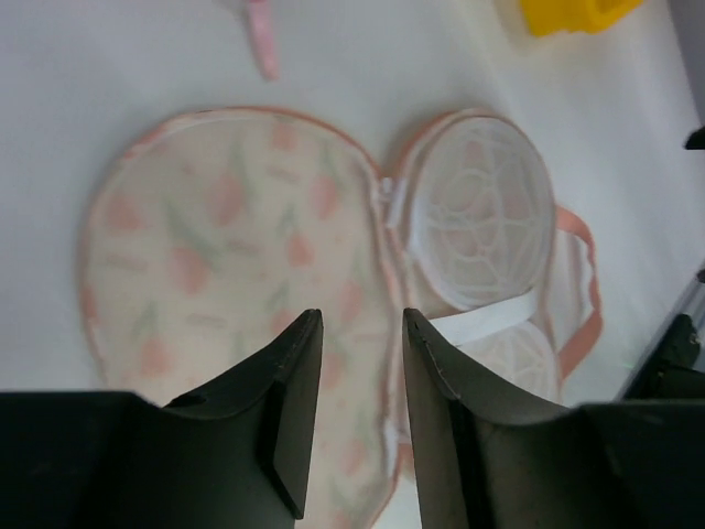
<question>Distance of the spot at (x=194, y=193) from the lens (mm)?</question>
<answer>241 mm</answer>
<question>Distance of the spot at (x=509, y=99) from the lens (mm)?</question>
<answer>363 mm</answer>
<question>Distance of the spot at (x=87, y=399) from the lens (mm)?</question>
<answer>35 mm</answer>
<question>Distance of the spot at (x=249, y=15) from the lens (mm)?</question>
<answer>250 mm</answer>
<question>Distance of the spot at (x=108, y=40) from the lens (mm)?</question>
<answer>216 mm</answer>
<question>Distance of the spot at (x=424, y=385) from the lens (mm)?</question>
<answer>88 mm</answer>
